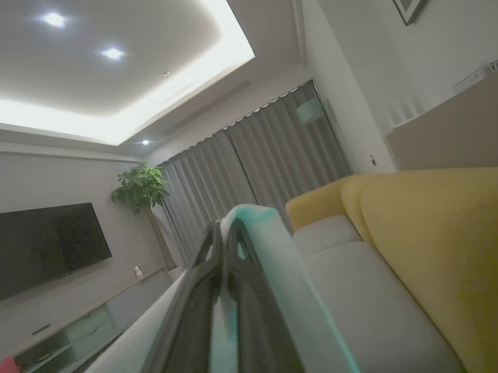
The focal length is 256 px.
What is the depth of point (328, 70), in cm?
234.0
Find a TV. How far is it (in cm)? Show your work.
Position in the image: (39, 246)
Edge pixels: (29, 209), (54, 280)
Apparent size = sqrt((54 - 29)^2 + (280 - 209)^2) = 75 px
Physical size: about 74.4 cm
Depth = focal length * physical size / apparent size = 256 * 74.4 / 75 = 254.0 cm
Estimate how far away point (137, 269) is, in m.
3.496
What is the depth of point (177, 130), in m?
4.295
